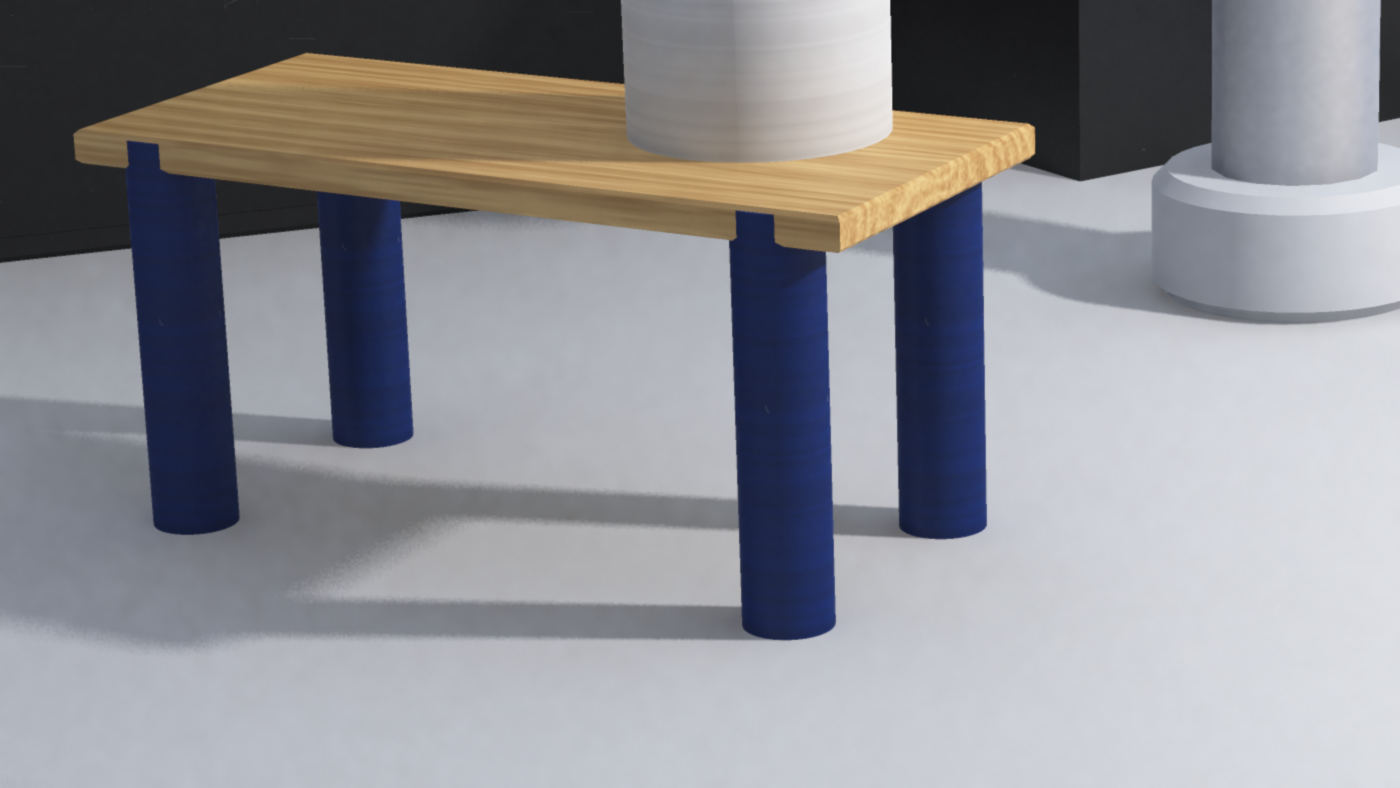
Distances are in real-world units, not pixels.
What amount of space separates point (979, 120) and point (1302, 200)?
0.192m

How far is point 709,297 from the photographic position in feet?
3.659

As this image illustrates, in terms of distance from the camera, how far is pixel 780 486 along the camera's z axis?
842 mm

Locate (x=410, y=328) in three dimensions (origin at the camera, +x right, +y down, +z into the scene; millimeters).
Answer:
(-80, -18, 1096)

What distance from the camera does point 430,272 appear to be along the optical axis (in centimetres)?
115.1

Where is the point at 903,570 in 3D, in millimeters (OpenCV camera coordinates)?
(46, 40, 893)

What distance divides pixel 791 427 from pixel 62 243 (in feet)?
1.327

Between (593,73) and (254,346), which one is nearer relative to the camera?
(254,346)

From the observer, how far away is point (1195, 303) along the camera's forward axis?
1.081m

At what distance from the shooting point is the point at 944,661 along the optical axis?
2.747 ft

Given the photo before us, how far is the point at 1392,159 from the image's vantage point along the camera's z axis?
3.597ft

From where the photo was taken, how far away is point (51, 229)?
117.8 centimetres

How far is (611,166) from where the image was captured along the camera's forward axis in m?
0.866

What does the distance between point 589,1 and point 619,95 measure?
270 mm

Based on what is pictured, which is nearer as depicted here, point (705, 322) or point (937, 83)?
point (705, 322)

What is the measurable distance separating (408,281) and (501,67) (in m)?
0.090

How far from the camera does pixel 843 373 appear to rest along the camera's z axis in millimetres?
1040

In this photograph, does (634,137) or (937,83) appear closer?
(634,137)

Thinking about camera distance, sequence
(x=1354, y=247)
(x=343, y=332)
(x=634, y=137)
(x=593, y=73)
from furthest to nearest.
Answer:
(x=593, y=73) > (x=1354, y=247) > (x=343, y=332) > (x=634, y=137)

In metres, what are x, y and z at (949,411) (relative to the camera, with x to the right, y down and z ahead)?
(0.057, 0.004, 0.903)

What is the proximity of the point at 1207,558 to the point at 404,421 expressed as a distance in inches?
8.54

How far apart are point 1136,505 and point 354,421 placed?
20.0 centimetres

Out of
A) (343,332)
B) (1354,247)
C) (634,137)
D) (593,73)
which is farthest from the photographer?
(593,73)
